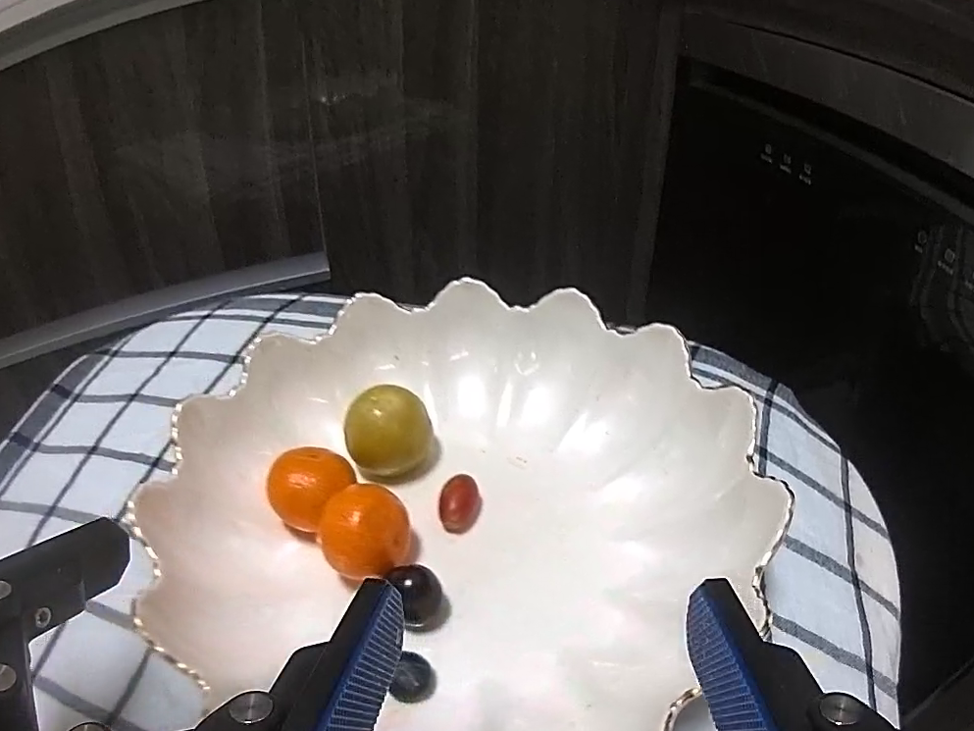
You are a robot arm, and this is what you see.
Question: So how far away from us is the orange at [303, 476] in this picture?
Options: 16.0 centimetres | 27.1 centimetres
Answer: 27.1 centimetres

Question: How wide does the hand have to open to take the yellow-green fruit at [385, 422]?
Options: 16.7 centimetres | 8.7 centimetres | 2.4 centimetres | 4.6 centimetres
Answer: 4.6 centimetres

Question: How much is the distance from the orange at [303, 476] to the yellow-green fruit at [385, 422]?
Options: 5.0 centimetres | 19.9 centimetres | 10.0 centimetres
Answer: 5.0 centimetres

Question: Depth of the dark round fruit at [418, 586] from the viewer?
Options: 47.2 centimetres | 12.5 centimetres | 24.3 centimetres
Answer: 24.3 centimetres

